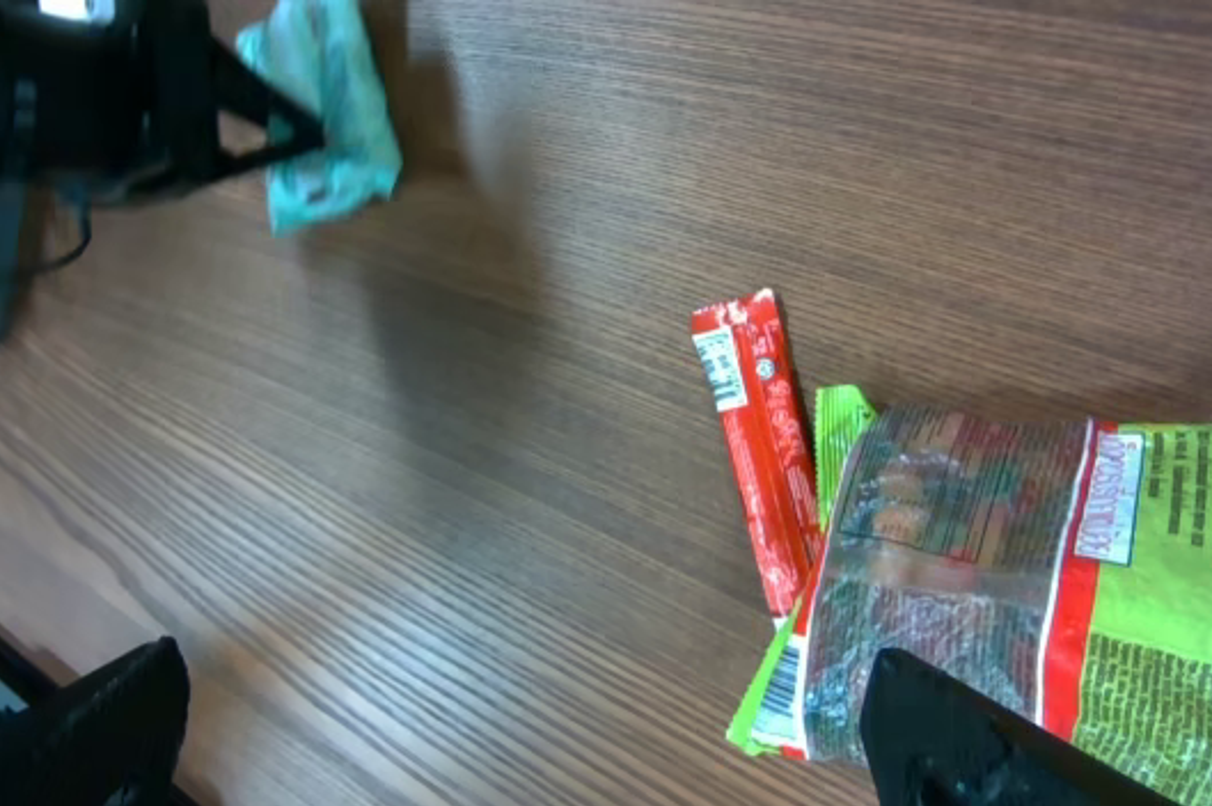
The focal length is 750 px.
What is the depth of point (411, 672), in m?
0.377
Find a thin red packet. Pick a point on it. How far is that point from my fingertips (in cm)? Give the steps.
Where the fingertips would meet: pixel (522, 682), depth ≈ 9.5 cm
Thin red packet: pixel (738, 330), depth ≈ 29.4 cm
Forward = object depth - fingertip depth = 29.4 - 9.5 = 19.9 cm
Right of the fingertips ≈ 8.5 cm
Down from the fingertips ≈ -6.6 cm
Total distance = sqrt(forward^2 + right^2 + down^2) = sqrt(19.9^2 + 8.5^2 + (-6.6)^2) = 22.6 cm
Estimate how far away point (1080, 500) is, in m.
0.215
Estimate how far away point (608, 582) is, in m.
0.328
